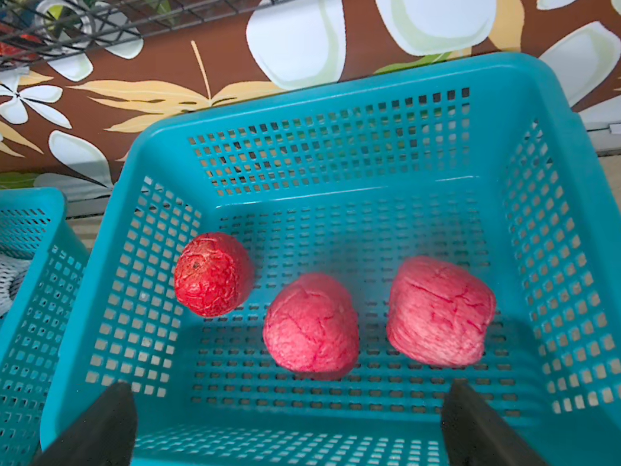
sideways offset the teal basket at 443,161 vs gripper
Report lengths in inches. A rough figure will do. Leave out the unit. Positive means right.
5
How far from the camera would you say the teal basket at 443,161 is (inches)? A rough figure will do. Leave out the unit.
14
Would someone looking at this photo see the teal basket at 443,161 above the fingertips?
yes
